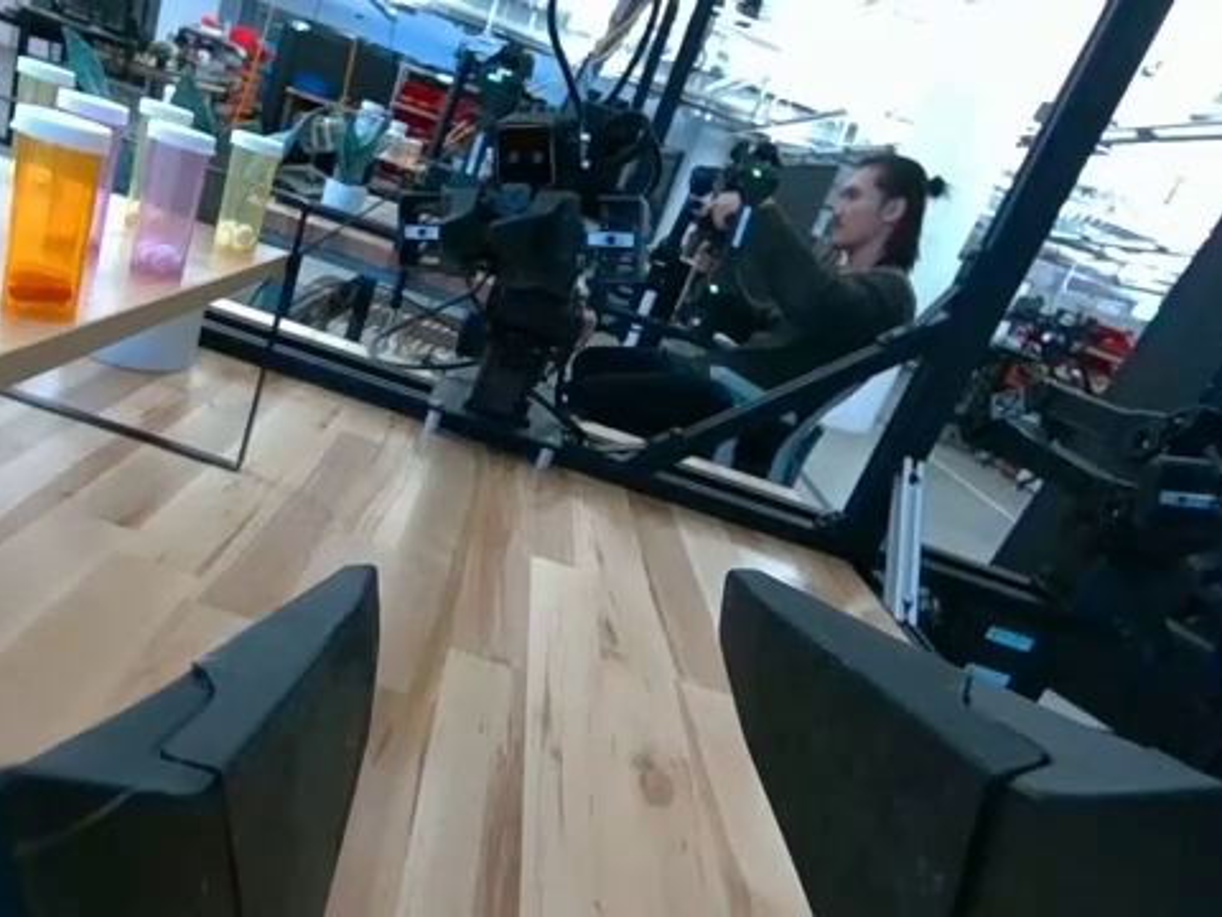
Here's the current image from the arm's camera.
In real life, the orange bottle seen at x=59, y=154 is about 6 cm long.
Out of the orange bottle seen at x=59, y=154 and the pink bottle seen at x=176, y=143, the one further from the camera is the pink bottle.
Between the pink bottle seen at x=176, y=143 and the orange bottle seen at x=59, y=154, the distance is 13 cm.
